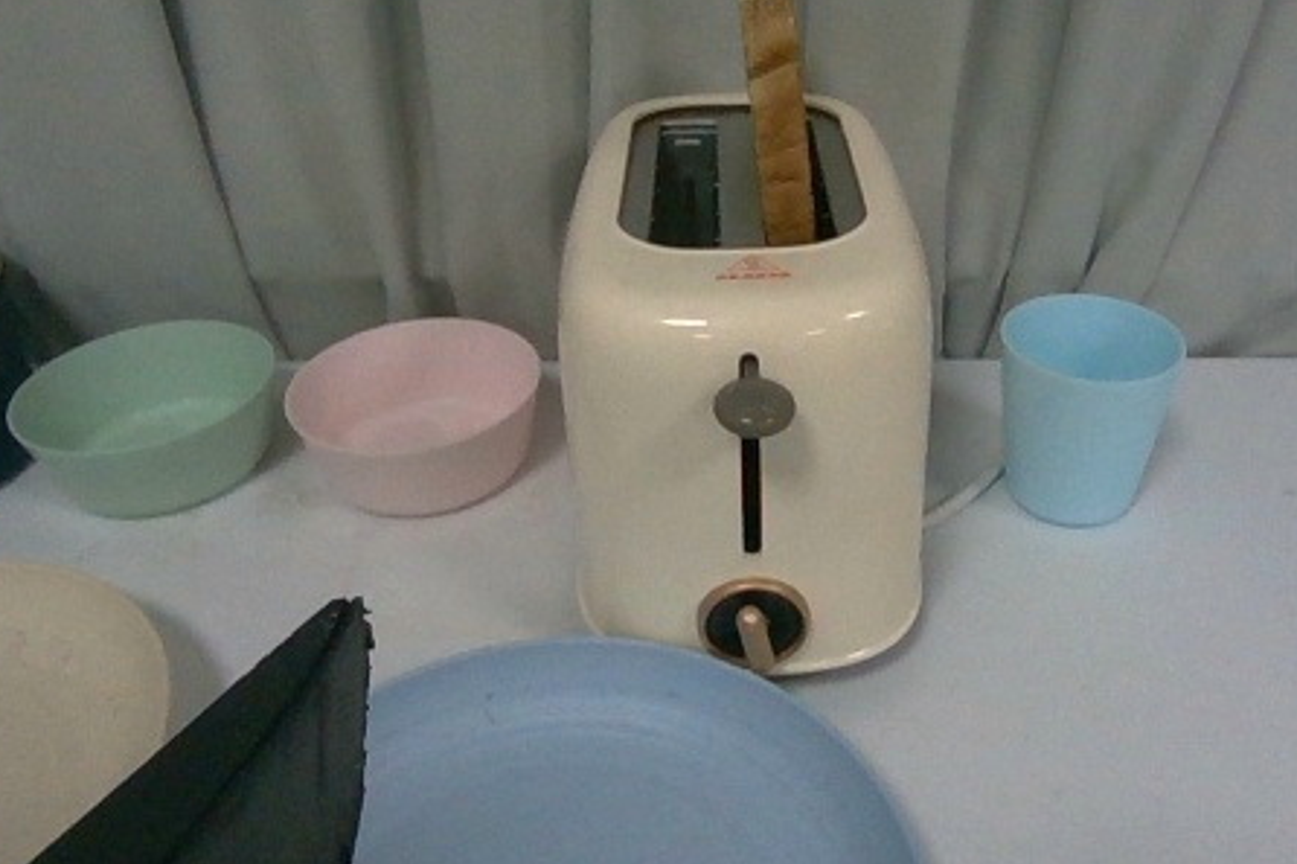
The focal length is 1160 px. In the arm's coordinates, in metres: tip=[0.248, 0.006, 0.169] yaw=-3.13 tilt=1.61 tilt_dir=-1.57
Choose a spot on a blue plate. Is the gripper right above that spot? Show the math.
Blue plate: at (629, 839)
Spot straight below the gripper: below the picture
Offset right in the picture ≈ -0.038 m
Offset up in the picture ≈ 0.177 m
Picture right, in the arm's axes = (cos(yaw), sin(yaw)) = (cos(-3.13), sin(-3.13)) = (-1.000, -0.012)
Picture up, in the arm's axes = (-sin(yaw), cos(yaw)) = (0.012, -1.000)
Move = offset right × picture right + offset up × picture up = -0.038 × (-1.000, -0.012) + 0.177 × (0.012, -1.000) = (0.040, -0.177) m
New position = tip + move = (0.248, 0.006) + (0.040, -0.177) = (0.288, -0.171) m
Distance to move = √(0.040² + (-0.177)²) = 0.181 m
Lined up (within 0.02 m)? 0.181 ≥ 0.02, so no
